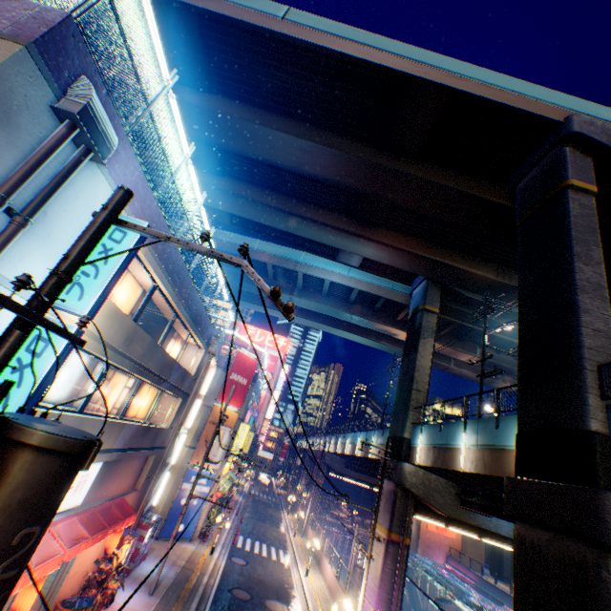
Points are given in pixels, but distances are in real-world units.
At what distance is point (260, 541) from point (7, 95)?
33.4 meters

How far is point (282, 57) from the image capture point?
1672cm

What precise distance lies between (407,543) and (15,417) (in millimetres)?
23530

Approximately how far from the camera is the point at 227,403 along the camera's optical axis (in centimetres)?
1786

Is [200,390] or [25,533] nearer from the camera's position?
[25,533]

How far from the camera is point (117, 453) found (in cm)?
1172

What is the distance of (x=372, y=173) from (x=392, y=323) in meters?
19.8

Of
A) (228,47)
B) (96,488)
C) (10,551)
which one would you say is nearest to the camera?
(10,551)

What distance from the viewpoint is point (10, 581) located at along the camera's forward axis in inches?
95.3

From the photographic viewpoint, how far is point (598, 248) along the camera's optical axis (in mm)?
12469

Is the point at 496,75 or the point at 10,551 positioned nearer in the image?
the point at 10,551

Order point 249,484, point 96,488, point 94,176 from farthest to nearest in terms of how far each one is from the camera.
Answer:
point 249,484 → point 96,488 → point 94,176

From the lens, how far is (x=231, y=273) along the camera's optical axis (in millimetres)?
36781

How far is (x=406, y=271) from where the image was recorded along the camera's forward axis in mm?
29750

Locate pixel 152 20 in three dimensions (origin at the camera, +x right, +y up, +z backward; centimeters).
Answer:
(-335, 623, -668)

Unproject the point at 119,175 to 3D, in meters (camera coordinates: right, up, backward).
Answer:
(-4.38, 3.08, -7.21)

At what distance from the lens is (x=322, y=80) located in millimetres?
17094

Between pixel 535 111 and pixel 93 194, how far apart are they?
1991 centimetres

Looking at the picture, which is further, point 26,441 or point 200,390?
point 200,390

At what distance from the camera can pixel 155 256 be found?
9.77 m

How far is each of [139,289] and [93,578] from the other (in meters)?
10.9

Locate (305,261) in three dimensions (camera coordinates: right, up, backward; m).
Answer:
(-0.05, 4.88, -33.56)

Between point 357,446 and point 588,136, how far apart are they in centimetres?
3150
